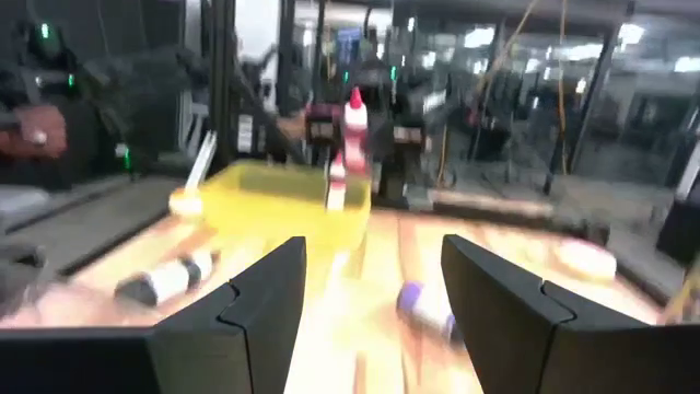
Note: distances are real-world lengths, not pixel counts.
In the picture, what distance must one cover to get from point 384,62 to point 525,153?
4508 mm

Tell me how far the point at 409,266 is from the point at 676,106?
17.268ft

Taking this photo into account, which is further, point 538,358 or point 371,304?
point 371,304

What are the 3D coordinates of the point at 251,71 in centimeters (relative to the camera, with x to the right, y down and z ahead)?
(-52.6, -65.6, 190.0)

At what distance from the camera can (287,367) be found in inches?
3.40

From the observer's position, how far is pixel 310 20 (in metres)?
3.25

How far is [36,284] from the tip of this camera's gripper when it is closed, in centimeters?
40.3

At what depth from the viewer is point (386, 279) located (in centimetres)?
47.1

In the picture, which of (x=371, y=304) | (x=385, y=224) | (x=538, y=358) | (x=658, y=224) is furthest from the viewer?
(x=658, y=224)

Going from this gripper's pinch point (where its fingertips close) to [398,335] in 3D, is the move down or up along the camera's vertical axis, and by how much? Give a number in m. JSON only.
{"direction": "down", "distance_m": 0.128}

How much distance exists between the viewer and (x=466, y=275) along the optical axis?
0.09m

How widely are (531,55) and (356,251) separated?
451.5 centimetres

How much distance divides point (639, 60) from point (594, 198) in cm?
167.8

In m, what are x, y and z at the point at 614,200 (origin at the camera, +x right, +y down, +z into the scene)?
(3.194, 0.081, 4.237)

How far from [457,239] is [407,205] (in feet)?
2.07

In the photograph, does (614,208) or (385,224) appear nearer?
(385,224)

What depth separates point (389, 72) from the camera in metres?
0.57

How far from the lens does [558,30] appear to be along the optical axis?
4039 mm

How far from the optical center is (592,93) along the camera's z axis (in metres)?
4.29

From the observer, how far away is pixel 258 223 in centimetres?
53.0

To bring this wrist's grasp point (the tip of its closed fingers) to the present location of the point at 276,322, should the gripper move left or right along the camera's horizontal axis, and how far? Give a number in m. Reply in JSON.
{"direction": "left", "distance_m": 0.026}

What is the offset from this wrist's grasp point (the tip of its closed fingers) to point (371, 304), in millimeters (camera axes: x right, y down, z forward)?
(15, 110, 304)

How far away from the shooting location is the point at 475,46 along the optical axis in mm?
4146

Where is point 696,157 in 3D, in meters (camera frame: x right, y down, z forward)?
(3.782, -0.403, 3.832)

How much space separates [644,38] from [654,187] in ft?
5.79

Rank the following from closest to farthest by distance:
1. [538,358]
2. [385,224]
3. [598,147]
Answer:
[538,358], [385,224], [598,147]

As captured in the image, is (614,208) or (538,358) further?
(614,208)
